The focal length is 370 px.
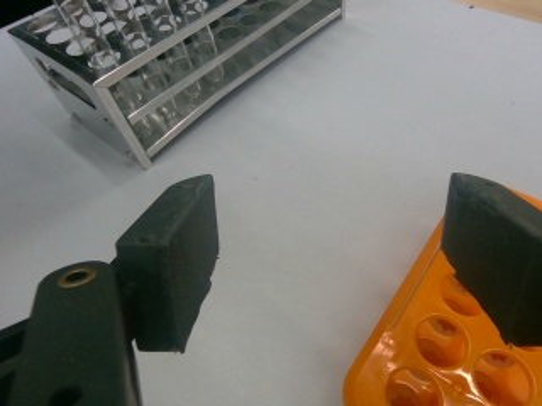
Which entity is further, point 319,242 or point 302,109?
point 302,109

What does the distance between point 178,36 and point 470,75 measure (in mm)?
222

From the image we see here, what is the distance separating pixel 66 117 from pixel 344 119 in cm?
22.5

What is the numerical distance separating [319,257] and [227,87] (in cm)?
15.7

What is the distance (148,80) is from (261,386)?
0.192m

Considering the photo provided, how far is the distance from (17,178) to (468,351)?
30.3cm

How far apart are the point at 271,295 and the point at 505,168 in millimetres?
169

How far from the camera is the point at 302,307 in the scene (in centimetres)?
19.2

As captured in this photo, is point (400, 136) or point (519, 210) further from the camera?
point (400, 136)

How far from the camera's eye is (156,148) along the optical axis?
10.44 inches

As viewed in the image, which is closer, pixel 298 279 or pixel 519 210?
pixel 519 210

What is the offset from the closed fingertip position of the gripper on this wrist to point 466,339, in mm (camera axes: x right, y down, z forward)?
(51, 43, 15)

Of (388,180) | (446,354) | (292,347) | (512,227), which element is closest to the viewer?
(512,227)

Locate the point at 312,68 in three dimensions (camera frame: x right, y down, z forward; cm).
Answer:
(3.6, -11.5, 31.2)

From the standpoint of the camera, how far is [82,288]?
2.66 inches

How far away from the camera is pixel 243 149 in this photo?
10.49 inches

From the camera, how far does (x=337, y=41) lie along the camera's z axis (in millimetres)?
331

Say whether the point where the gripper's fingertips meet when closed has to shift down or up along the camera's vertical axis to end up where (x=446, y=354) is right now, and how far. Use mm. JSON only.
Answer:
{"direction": "down", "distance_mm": 48}

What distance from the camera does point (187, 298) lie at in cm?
8.1

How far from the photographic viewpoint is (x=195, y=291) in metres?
0.086

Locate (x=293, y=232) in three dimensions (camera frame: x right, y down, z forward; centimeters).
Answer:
(1.4, 1.8, 22.0)

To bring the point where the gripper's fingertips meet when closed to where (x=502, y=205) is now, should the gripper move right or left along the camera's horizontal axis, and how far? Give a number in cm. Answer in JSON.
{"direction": "right", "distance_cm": 3.1}

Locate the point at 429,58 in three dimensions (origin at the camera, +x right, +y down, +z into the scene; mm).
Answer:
(135, -123, 301)

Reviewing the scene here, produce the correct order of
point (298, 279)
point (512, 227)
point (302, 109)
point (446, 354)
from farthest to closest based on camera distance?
point (302, 109) > point (298, 279) > point (446, 354) > point (512, 227)

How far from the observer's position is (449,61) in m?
0.295

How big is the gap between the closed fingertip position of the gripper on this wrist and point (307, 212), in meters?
0.116

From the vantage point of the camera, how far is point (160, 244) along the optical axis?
0.234ft
